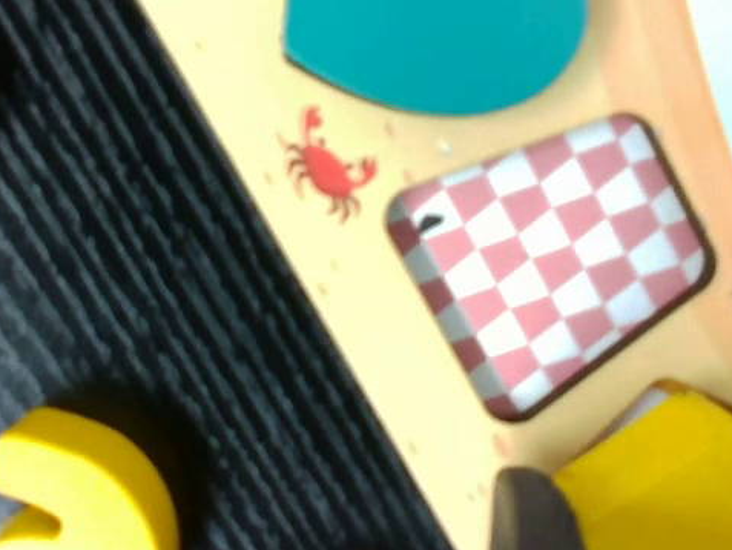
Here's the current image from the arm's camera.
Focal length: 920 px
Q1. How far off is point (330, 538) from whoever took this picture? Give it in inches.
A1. 5.1

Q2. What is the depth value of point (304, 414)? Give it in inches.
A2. 5.0

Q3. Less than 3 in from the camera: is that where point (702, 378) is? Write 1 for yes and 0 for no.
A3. 0

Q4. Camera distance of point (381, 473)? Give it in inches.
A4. 5.1

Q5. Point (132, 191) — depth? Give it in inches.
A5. 4.8

